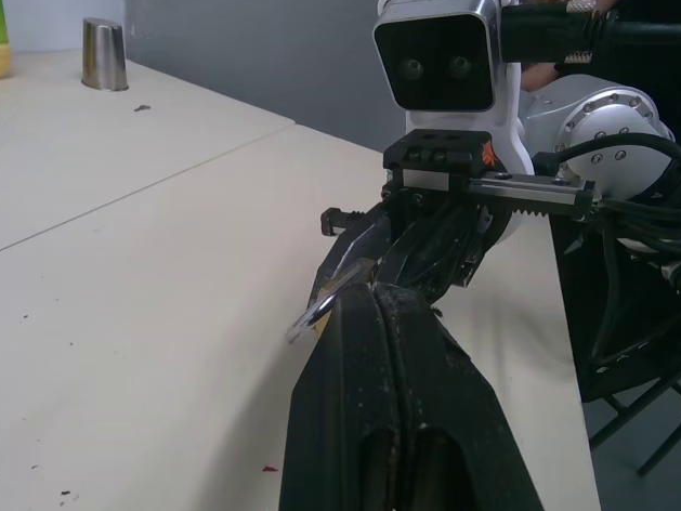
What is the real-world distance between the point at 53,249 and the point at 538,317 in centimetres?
36.0

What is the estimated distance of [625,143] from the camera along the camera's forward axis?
206 mm

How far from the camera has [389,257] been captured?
13.5 cm

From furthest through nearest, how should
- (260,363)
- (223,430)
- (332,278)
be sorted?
(260,363) > (223,430) > (332,278)

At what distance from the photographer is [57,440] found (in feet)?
0.56

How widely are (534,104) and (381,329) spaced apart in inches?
7.47

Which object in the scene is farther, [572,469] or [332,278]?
[572,469]

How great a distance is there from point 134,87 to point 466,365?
65.0 cm

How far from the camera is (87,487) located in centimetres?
16.0

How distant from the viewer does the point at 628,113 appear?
20.6 centimetres

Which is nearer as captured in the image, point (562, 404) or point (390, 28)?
point (390, 28)

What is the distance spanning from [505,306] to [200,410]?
25.4 cm

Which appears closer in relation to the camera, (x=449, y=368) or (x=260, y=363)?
(x=449, y=368)

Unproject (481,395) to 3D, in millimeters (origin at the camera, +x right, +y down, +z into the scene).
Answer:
(21, 21, 64)

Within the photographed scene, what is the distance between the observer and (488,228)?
0.540 feet

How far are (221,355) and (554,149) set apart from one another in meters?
0.20

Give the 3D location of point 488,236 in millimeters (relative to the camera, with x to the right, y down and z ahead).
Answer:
(58, -7, 167)

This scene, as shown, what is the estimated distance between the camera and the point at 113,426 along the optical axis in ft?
0.59

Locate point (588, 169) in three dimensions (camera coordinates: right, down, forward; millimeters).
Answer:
(128, -44, 218)

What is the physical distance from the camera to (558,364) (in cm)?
30.4

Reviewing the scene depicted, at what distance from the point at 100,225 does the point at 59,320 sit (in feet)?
0.33

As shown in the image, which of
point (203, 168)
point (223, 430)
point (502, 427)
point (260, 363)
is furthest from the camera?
point (203, 168)

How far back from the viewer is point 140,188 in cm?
35.8
